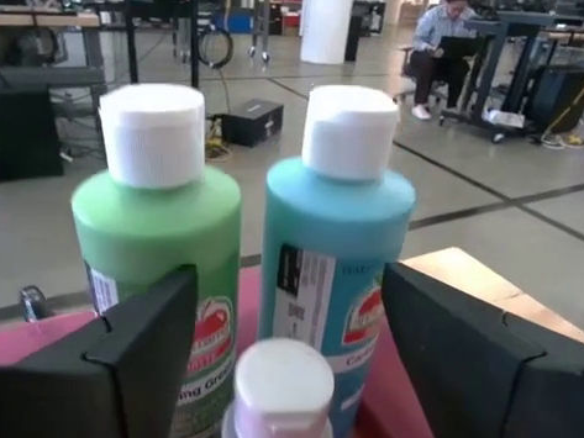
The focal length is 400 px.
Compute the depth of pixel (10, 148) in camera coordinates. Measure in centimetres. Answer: 201.0cm.
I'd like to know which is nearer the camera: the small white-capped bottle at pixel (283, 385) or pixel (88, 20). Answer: The small white-capped bottle at pixel (283, 385).
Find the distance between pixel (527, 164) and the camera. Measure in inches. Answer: 116.0in.
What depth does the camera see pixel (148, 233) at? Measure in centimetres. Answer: 10.0cm.
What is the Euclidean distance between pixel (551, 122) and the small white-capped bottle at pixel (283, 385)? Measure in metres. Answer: 3.985m.
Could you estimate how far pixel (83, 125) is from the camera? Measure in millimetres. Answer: 2586mm.
